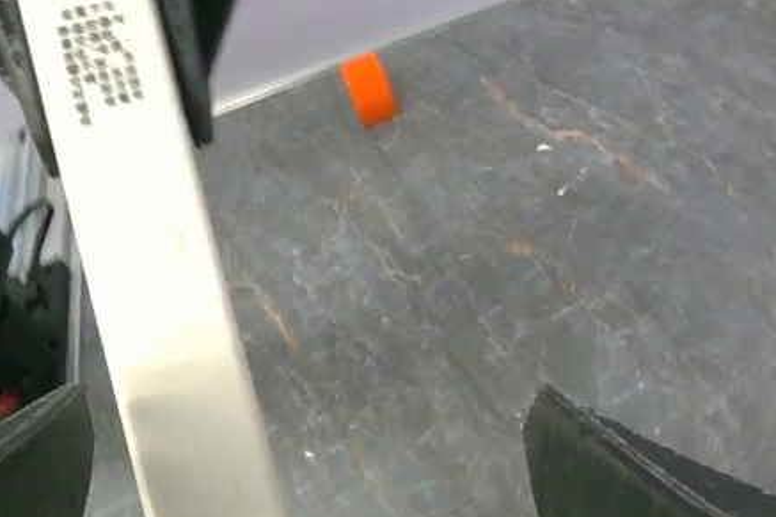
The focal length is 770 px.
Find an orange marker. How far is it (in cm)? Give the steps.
Pixel: (366, 77)
Edges: (357, 58), (383, 122)
Span in the image = √((383 − 357)² + (122 − 58)²) = 69 px
True span ≈ 5.6 cm
Distance = focal length × true span ÷ span in the image = 770 × 5.6 ÷ 69 = 62.5 cm
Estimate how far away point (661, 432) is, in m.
0.428
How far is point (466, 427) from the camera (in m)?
0.464
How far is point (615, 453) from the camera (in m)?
0.106
